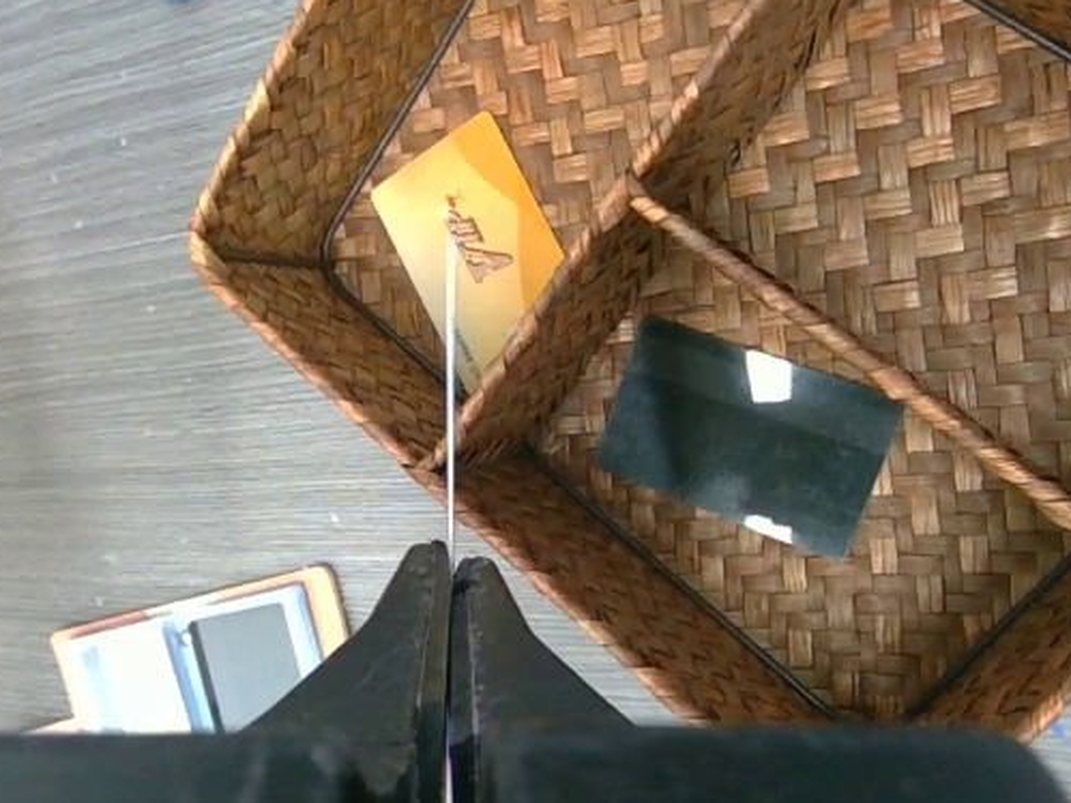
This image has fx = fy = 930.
If the black card near x=745, y=432 were nudged slightly rightward in the image, would it get farther sideways from the tan card near x=453, y=202? -> Yes.
Tap the black card near x=745, y=432 on its right side, camera view. Does the black card near x=745, y=432 end up closer or farther, relative to the tan card near x=453, y=202? -> Closer.
